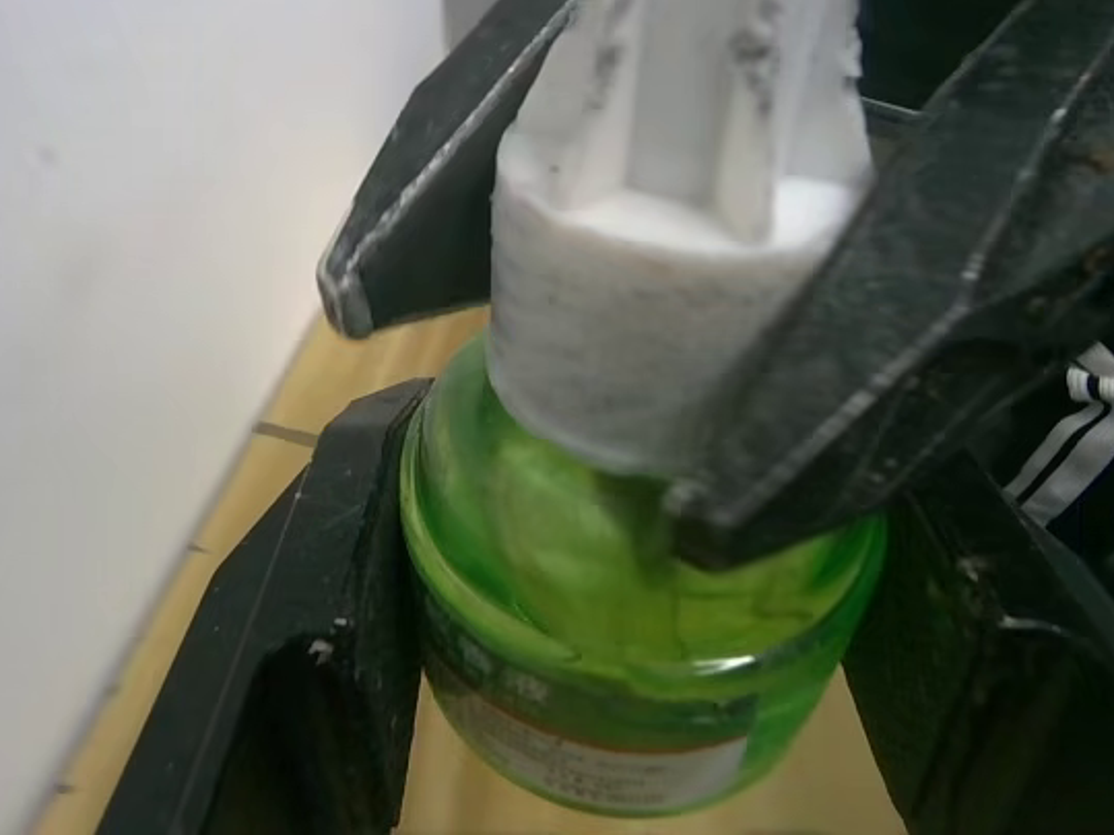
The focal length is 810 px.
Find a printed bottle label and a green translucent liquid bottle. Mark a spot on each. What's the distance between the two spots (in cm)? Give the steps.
Printed bottle label: at (599, 753), depth: about 6.3 cm
Green translucent liquid bottle: at (611, 652), depth: about 5.8 cm
Difference in the image plane: about 1.0 cm
Depth difference = 6.3 - 5.8 = 0.5 cm
Total distance = sqrt(difference in the image plane^2 + depth difference^2) = sqrt(1.0^2 + 0.5^2) = 1.1 cm
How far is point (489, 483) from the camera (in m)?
0.06
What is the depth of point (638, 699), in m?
0.06
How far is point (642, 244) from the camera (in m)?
0.05
